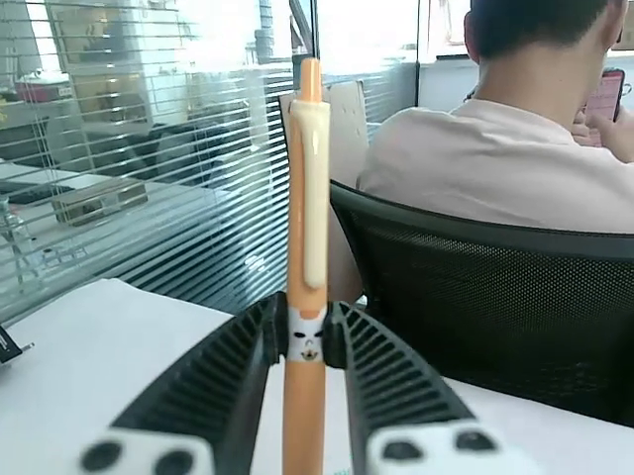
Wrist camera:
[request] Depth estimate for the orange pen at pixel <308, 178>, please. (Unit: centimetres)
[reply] 12.6 centimetres
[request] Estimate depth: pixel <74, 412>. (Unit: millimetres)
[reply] 460 millimetres
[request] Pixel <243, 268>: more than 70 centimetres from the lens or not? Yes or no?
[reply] yes
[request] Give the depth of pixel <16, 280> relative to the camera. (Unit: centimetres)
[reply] 68.9 centimetres
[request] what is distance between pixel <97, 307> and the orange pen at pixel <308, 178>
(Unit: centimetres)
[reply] 61.4 centimetres
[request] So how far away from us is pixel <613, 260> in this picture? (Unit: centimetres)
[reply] 41.5 centimetres
